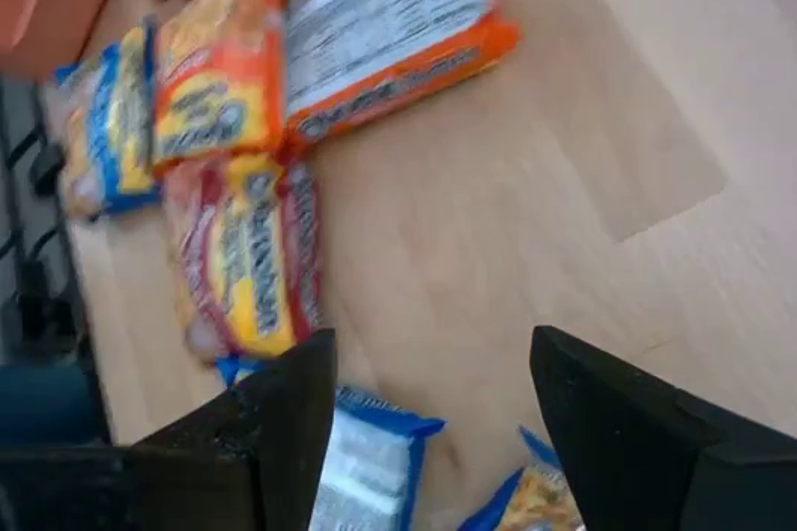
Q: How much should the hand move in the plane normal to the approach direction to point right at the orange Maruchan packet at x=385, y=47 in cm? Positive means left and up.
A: (+1.0, +7.2)
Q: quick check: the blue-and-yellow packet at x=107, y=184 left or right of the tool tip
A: left
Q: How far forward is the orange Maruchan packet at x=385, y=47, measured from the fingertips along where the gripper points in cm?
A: 17.1
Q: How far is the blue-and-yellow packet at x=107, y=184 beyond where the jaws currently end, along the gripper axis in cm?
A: 24.9
